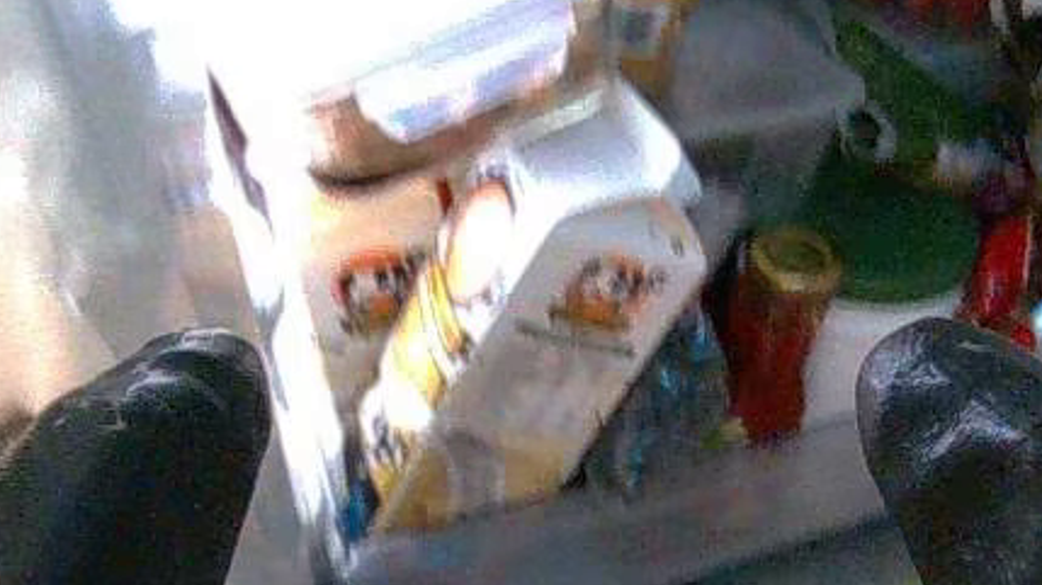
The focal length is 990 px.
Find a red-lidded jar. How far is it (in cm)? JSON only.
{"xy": [788, 265], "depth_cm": 39.6}
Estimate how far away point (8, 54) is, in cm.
9.8
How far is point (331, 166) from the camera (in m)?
0.318
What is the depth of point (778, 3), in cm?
47.3
